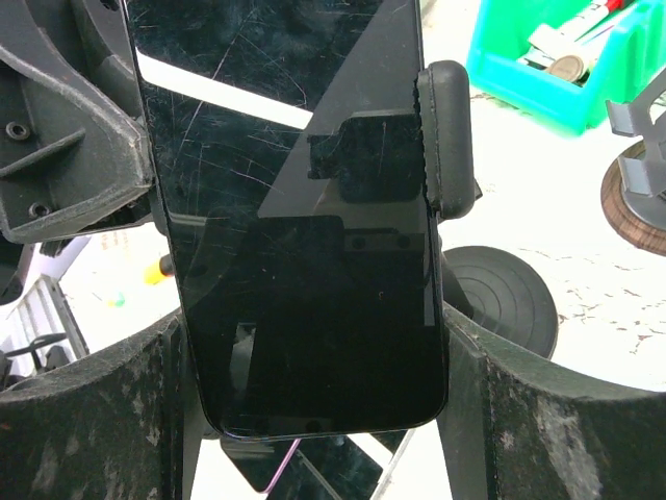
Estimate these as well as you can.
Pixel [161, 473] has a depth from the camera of 0.097m.
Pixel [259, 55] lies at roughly 0.085m from the camera.
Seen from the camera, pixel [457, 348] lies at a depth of 0.104m.
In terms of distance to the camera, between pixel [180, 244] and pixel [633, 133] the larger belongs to pixel [633, 133].
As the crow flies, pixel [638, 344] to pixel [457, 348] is 0.196m.
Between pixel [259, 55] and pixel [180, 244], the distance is 0.047m.
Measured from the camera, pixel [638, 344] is 0.234m away.
